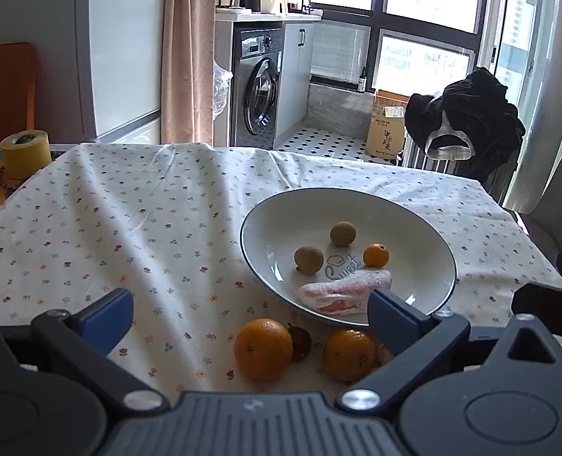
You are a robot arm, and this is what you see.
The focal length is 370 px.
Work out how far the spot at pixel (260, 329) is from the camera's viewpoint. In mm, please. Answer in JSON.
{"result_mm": 245}

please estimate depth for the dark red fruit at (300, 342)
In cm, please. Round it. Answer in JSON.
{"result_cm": 27}

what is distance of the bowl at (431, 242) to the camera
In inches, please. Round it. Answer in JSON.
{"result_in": 14}

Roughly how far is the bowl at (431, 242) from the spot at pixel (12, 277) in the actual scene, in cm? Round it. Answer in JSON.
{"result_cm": 42}

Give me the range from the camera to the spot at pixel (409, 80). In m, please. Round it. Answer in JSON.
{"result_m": 2.62}

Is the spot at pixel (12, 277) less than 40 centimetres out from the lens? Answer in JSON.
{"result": true}

